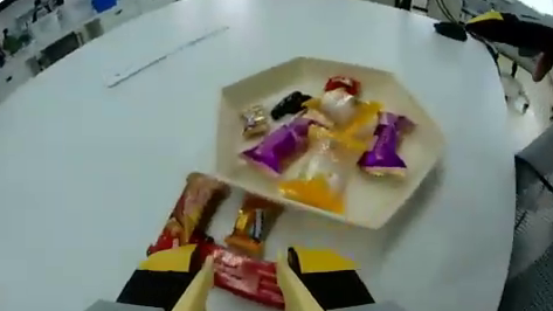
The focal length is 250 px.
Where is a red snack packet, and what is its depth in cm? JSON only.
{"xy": [202, 194], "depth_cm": 18.3}
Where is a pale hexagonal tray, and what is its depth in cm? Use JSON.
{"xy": [374, 198], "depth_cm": 16.4}
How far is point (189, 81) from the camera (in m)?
0.349
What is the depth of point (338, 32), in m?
0.420
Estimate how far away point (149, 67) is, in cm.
42.8
